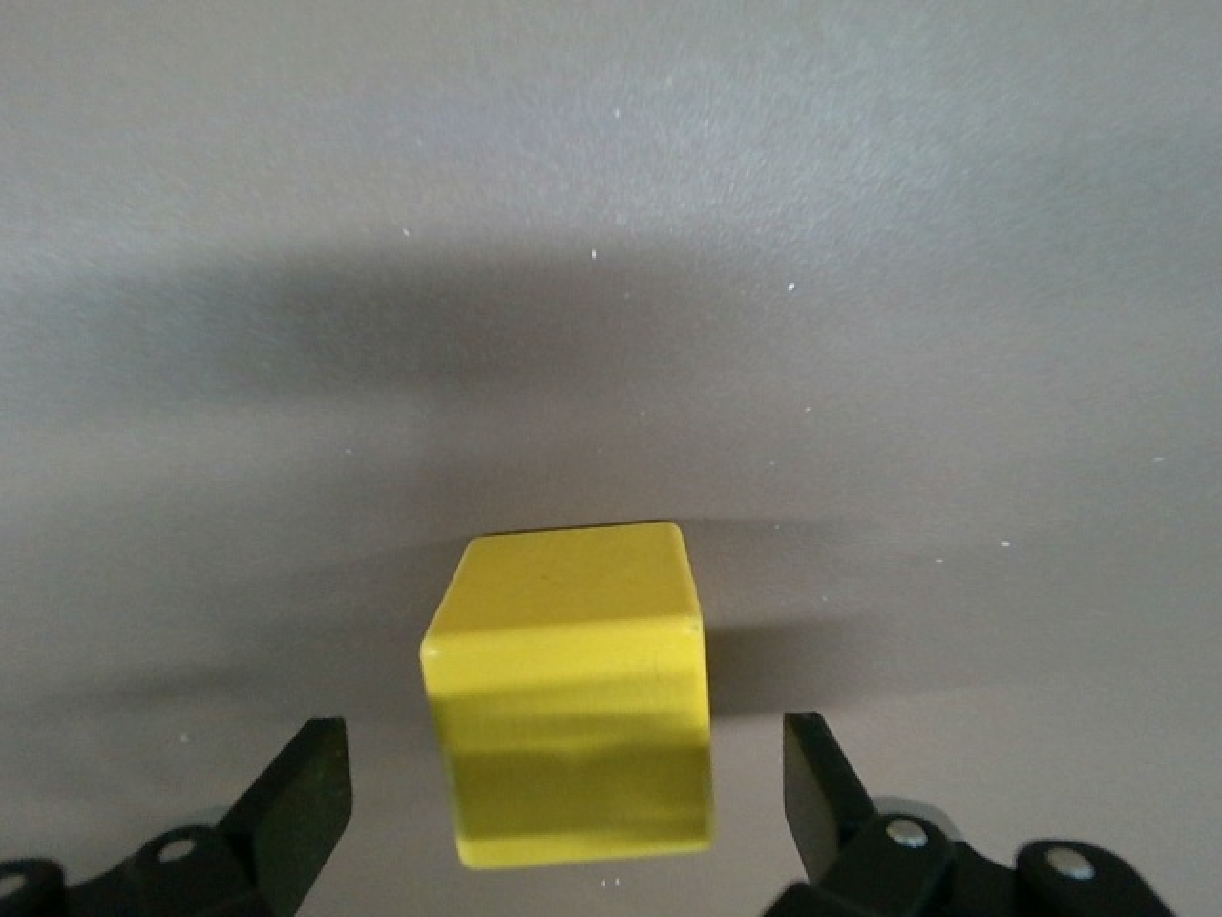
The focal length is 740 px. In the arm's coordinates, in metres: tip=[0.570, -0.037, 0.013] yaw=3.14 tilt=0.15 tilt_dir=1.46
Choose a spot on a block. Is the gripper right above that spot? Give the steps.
Block: pixel (573, 705)
Going straight down, the gripper lands at: (567, 730)
Gap right in the image ≈ 0.003 m
Gap up in the image ≈ 0.022 m
Image right, in the arm's axes = (cos(yaw), sin(yaw)) = (cos(3.14), sin(3.14)) = (-1.000, 0.002)
Image up, in the arm's axes = (-sin(yaw), cos(yaw)) = (-0.002, -1.000)
Move = gap right × image right + gap up × image up = 0.003 × (-1.000, 0.002) + 0.022 × (-0.002, -1.000) = (-0.003, -0.022) m
Goal = tip + move = (0.570, -0.037) + (-0.003, -0.022) = (0.567, -0.059) m
Length of the move = √((-0.003)² + (-0.022)²) = 0.022 m
Lined up (within 0.02 m)? 0.022 ≥ 0.02, so no
